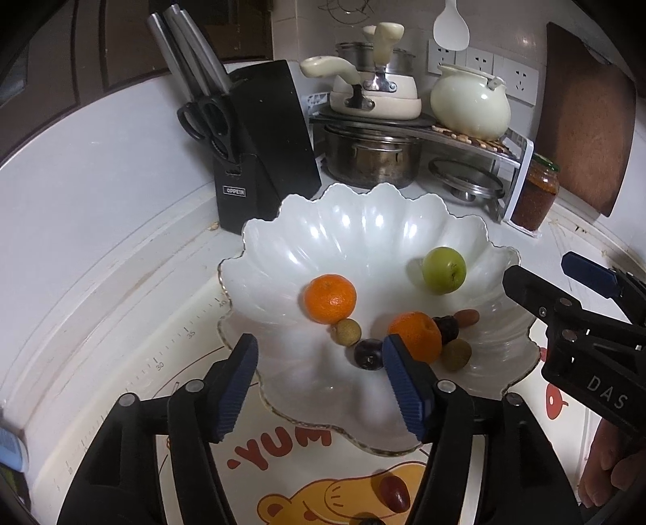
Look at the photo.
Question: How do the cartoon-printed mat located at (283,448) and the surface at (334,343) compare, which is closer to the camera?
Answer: I'd say the cartoon-printed mat located at (283,448).

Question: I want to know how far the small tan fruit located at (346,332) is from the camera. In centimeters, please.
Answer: Maybe 20.0 cm.

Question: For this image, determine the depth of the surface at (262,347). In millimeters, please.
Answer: It's 178 mm away.

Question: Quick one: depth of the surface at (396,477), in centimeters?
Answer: The surface at (396,477) sits about 13.1 cm away.

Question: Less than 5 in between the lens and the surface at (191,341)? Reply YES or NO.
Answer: NO

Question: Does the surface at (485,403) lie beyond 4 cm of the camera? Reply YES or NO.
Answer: YES

